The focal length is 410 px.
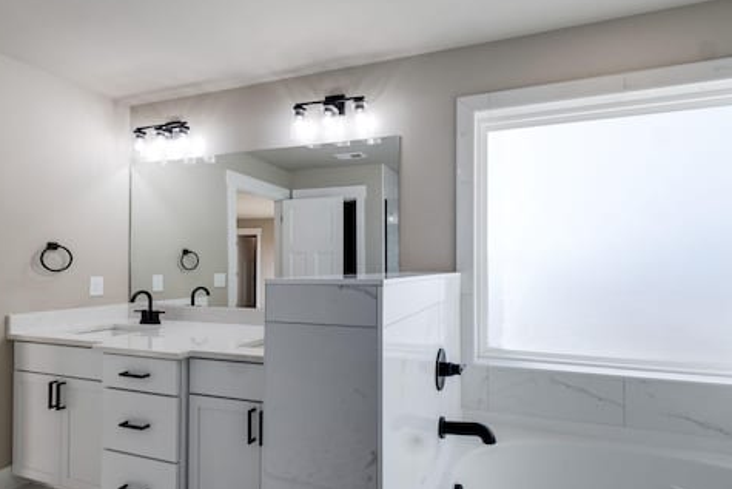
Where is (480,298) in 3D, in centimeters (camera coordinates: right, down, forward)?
(60, 28, 206)

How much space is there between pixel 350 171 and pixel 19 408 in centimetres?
218

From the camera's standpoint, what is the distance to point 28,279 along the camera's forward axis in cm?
242

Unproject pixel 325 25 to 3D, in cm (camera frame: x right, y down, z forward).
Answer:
(-18, -102, 196)

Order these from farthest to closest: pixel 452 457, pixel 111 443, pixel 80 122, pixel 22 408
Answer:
pixel 80 122, pixel 22 408, pixel 111 443, pixel 452 457

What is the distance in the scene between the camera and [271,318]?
1.02 meters

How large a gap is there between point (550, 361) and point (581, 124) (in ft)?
3.90

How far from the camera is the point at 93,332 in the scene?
245 cm

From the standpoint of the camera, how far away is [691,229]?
1731 mm

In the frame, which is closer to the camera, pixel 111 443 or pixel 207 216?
pixel 111 443

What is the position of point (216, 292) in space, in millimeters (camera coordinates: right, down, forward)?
(-919, 305, 2621)

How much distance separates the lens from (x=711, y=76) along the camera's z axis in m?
1.59

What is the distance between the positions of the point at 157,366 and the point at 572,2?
2.36 metres

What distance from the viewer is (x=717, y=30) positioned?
5.28 ft

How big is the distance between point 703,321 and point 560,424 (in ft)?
2.61

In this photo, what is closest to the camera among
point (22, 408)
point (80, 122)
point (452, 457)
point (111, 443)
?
point (452, 457)

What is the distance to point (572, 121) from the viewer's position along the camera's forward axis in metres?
1.95

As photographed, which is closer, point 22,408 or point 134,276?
point 22,408

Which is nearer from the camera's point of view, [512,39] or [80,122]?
[512,39]

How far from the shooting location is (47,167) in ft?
8.28

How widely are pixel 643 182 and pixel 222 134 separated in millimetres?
2391

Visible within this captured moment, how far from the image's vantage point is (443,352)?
1536 mm

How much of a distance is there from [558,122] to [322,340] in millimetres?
1700
